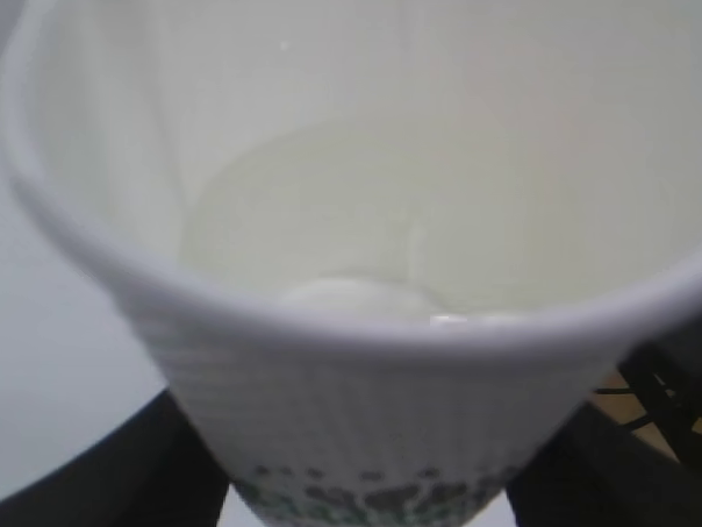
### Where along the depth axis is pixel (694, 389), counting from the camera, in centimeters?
34.1

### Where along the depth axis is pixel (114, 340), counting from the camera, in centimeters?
40.6

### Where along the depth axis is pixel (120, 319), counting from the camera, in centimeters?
42.2

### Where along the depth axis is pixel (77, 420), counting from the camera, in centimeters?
36.0

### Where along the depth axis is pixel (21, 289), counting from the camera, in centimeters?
44.9

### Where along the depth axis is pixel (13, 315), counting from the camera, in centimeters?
42.9

